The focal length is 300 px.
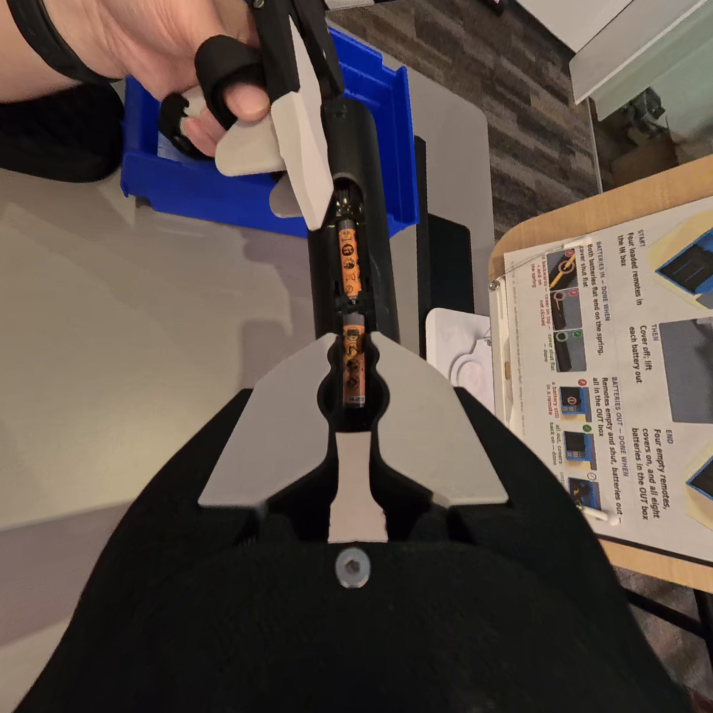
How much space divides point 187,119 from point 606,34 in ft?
11.94

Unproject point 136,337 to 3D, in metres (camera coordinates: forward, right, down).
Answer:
(0.306, -0.220, -0.019)

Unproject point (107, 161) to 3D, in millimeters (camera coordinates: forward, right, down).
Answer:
(304, -248, -195)

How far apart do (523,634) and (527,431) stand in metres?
0.31

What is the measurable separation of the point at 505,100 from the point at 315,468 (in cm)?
273.8

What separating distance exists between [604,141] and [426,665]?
12.427 feet

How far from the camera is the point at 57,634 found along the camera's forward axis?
9.99 inches

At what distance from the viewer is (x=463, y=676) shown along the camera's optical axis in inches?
1.56

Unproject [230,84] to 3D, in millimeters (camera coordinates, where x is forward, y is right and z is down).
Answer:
(142, -59, -127)

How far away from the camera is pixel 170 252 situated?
0.33 metres

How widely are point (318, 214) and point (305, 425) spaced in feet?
0.37

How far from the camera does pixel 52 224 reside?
0.29 m

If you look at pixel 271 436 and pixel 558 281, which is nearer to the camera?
pixel 271 436

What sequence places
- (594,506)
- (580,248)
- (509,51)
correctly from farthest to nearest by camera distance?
(509,51) > (580,248) > (594,506)

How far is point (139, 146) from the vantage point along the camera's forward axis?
0.940ft

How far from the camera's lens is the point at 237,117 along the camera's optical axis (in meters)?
0.15

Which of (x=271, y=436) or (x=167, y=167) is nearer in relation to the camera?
(x=271, y=436)

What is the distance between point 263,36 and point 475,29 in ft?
9.16

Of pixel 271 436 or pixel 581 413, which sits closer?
pixel 271 436

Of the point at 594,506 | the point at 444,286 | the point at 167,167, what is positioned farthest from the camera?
the point at 444,286

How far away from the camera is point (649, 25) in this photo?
6.641 feet

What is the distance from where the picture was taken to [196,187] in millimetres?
282

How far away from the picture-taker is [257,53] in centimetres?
14.2
